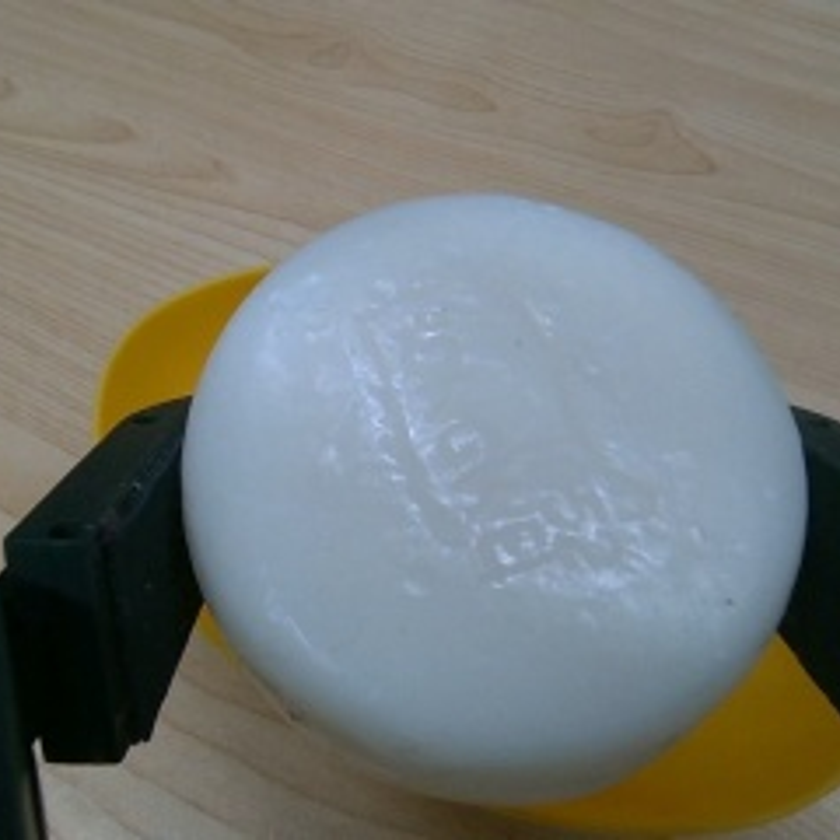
Operator: Is the breadth of the smooth white round puck-like lid smaller than 4 inches?
Options: No | Yes
Robot: Yes
Operator: How far is the yellow bowl from where the picture was taken?
Options: 1.2 inches | 2.1 inches | 6.0 inches | 3.5 inches
Robot: 3.5 inches
